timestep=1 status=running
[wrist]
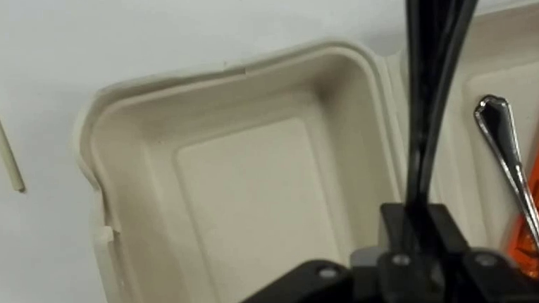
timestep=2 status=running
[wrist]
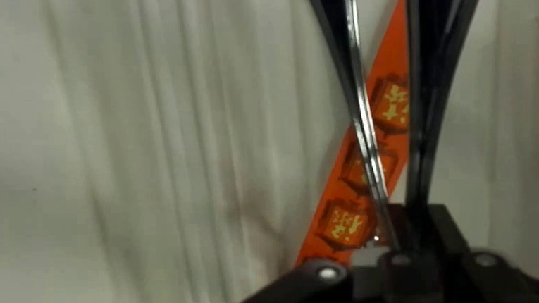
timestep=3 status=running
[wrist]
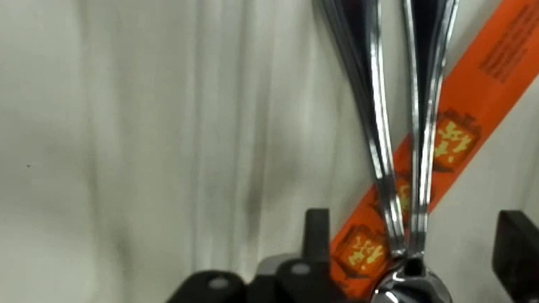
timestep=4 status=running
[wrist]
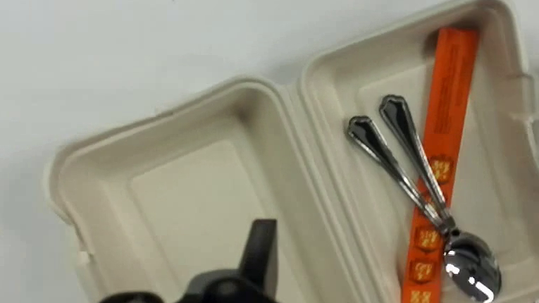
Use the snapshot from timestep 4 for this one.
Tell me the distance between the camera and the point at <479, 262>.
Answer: The camera is 14.5 inches from the point at <479, 262>.
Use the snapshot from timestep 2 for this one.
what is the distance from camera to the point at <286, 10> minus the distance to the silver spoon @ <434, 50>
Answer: Estimated 2.5 inches.
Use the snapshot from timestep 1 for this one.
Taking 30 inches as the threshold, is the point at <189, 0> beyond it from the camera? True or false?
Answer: false
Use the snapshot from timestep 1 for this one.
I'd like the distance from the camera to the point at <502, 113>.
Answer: 11.2 inches.
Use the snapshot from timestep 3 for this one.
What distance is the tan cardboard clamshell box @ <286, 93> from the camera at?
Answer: About 7.5 inches from the camera.
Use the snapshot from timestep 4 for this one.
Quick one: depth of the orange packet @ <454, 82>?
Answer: 13.6 inches or so.
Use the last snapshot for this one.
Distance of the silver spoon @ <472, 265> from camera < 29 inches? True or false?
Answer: true
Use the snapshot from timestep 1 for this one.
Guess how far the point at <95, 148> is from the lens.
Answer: Estimated at 10.3 inches.
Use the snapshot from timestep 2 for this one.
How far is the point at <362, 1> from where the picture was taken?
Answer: It's about 7.7 inches away.
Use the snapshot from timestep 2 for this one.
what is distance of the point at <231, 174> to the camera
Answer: 8.2 inches, roughly.
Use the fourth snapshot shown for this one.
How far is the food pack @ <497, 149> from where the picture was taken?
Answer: About 14.2 inches.
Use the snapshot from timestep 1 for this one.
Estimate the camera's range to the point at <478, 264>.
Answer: Close to 4.7 inches.
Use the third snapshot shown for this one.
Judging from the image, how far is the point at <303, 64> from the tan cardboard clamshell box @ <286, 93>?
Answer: roughly 0.5 inches
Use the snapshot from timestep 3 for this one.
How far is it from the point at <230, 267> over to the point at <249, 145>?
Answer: 2.0 inches
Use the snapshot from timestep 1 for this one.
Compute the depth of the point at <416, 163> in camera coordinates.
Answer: Around 6.1 inches.
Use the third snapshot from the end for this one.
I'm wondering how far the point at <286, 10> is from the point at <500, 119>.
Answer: Approximately 3.7 inches.
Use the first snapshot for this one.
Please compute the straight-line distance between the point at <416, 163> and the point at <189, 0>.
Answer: Around 7.9 inches.
